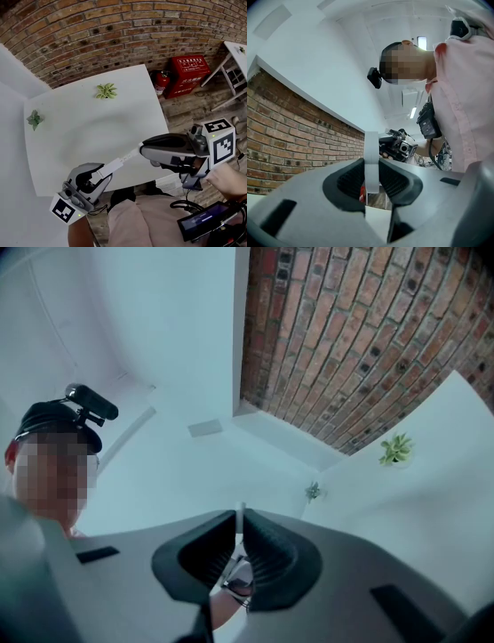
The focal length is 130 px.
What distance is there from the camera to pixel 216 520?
8.8cm

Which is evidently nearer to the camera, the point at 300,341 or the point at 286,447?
the point at 300,341

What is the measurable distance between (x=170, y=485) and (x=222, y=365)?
753 millimetres

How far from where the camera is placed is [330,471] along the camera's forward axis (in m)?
0.618

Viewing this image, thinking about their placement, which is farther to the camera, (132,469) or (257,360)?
(132,469)

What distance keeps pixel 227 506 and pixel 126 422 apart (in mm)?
1058

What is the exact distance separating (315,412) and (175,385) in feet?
3.130

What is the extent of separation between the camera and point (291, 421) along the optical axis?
81.3cm

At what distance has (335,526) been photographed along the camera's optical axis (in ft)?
1.227

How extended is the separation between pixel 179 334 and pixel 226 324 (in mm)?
299

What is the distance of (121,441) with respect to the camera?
0.836 meters

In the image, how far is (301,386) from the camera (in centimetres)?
60.7

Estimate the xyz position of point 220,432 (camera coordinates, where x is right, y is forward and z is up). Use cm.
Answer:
(-18.9, 95.0, 9.0)

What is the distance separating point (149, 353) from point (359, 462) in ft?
4.470

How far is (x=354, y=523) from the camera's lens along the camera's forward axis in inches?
12.12

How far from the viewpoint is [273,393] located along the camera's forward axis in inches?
28.79

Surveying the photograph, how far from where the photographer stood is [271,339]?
0.491m

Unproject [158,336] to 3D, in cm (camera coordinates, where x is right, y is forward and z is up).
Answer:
(-50.8, 55.2, 63.1)

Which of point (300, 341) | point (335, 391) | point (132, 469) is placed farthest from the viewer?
point (132, 469)

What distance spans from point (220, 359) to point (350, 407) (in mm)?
639

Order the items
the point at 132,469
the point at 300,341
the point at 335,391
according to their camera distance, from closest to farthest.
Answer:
the point at 300,341 → the point at 335,391 → the point at 132,469

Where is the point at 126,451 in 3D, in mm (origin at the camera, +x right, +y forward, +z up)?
(-932, 819, -51)
